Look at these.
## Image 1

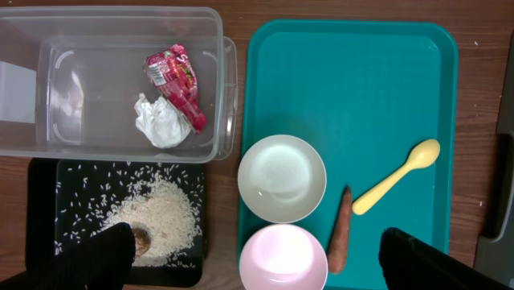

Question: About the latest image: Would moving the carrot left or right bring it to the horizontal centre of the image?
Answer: left

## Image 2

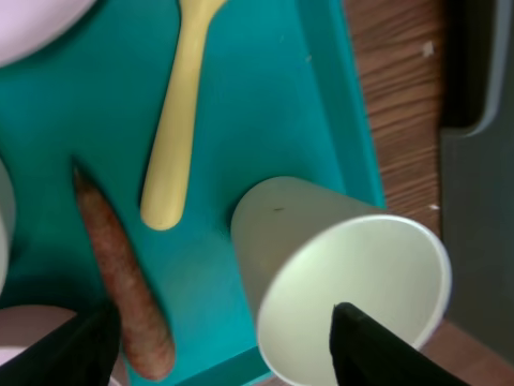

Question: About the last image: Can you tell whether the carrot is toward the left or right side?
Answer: left

